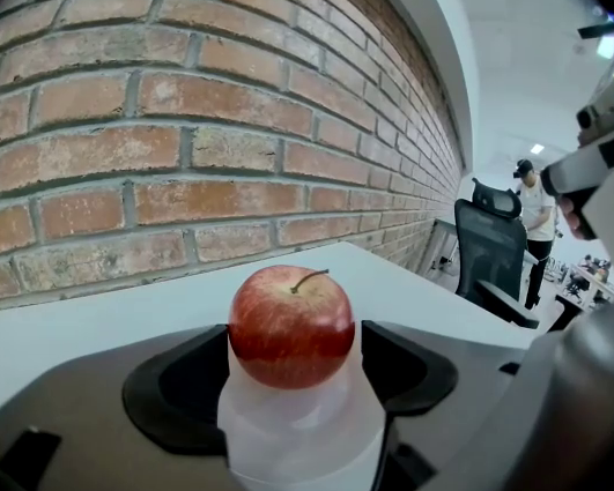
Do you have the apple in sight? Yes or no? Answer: yes
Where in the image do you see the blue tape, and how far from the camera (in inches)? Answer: not visible
